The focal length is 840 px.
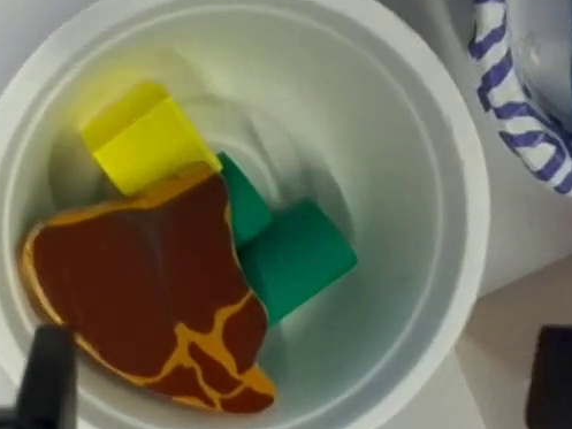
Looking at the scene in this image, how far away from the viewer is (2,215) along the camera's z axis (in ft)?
0.780

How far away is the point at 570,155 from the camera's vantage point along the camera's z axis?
0.990ft

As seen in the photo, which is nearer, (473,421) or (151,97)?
(151,97)

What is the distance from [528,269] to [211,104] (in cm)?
14.5

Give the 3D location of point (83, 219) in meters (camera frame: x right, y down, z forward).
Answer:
(-0.062, 0.001, 0.252)

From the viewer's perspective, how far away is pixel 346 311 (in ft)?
1.020

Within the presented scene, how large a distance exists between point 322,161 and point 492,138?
6.8 centimetres

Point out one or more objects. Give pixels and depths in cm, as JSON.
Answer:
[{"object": "toy steak", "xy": [147, 282], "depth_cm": 26.1}]

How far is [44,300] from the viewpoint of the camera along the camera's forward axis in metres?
0.255

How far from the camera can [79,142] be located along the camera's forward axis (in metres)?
0.267

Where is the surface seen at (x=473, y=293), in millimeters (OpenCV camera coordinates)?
(59, 26, 283)

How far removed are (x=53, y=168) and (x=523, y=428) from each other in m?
0.192

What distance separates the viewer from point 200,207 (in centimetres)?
26.1

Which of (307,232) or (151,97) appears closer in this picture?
(151,97)

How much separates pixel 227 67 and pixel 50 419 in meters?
0.176

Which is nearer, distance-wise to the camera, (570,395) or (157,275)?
(570,395)

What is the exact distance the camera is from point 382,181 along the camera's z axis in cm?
29.8

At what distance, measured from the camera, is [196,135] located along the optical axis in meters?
0.264
